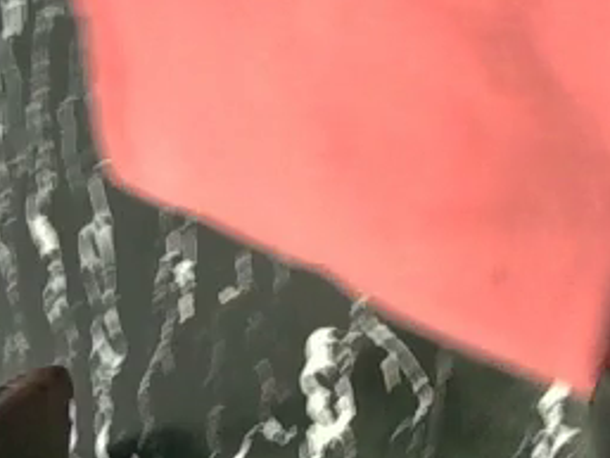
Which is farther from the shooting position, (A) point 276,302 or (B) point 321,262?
(A) point 276,302

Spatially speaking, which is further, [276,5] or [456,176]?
[276,5]

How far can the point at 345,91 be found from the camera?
274 mm

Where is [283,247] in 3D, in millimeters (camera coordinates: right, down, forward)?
(-7, 7, 315)

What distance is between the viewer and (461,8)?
240mm

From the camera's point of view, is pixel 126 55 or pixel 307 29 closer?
pixel 307 29

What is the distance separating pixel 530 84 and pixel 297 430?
0.188 meters

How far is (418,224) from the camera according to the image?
0.854ft

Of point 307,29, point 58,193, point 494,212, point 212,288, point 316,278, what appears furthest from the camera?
point 58,193

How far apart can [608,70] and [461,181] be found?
49mm

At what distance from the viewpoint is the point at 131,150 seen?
37.9 centimetres

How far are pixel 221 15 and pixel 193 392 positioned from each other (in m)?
0.180

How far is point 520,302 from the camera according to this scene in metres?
0.240

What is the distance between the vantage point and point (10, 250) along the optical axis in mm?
533

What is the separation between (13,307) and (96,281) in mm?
103

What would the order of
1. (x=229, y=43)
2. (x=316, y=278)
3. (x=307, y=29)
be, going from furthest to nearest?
(x=316, y=278)
(x=229, y=43)
(x=307, y=29)

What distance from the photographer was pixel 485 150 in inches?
9.49

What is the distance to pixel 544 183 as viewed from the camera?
0.759 ft

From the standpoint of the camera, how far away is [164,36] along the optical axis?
339 millimetres

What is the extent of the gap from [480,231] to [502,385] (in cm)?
6.6

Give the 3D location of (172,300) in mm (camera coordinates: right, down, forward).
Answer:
(-59, 32, 419)

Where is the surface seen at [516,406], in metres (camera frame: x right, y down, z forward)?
(0.066, 0.055, 0.286)

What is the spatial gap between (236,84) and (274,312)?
0.098 m
